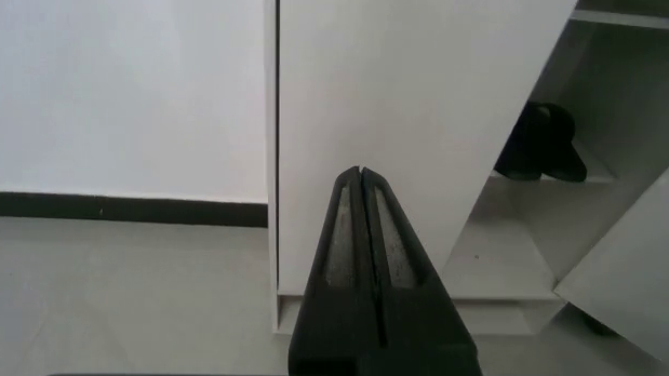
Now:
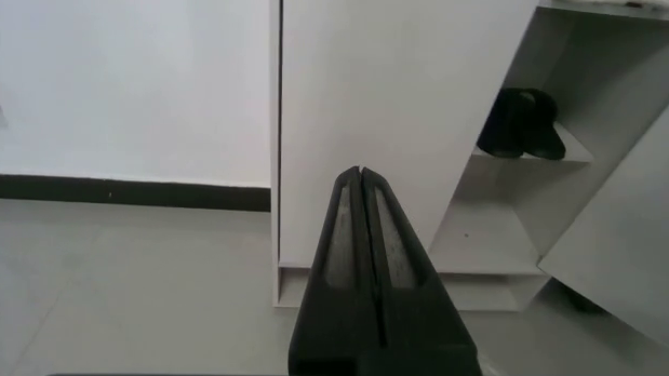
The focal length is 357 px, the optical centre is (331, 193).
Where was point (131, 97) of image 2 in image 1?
[121, 112]
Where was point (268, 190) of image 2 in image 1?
[265, 205]
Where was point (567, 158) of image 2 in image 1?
[589, 179]
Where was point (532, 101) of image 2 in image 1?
[548, 116]
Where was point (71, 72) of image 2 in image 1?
[58, 86]
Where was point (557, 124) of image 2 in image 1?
[575, 142]
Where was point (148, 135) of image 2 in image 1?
[140, 150]
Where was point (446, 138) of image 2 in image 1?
[460, 164]
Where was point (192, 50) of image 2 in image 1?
[185, 62]
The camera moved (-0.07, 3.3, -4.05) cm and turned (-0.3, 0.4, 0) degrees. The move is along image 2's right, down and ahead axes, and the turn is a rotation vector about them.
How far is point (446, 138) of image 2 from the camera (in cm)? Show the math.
In image 1: (460, 164)
Lens distortion: small
Without the rotation = (460, 164) rotated by (0.3, -0.4, 0) degrees = (457, 162)
Disparity in y = 162 − 138 = 24 px
Pixels from centre = 162 − 193 = -31 px
Depth = (focal length × move down − pixels from centre × move ahead) ÷ disparity = (357 × 3.3 − (-31) × (-4.05)) ÷ 24 = (1178.1 − 125.55) ÷ 24 = 1052.55 ÷ 24 = 43.9 cm
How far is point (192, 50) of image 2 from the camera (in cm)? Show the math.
In image 1: (185, 62)
Lens distortion: small
Without the rotation = (185, 62) rotated by (0.3, -0.4, 0) degrees = (182, 59)
Disparity in x = 182 − 192 = -10 px
Pixels from centre = 182 − 331 = -149 px
Depth = (focal length × move right − pixels from centre × move ahead) ÷ disparity = (357 × (-0.07) − (-149) × (-4.05)) ÷ (-10) = (-24.99 − 603.45) ÷ (-10) = -628.44 ÷ (-10) = 62.8 cm
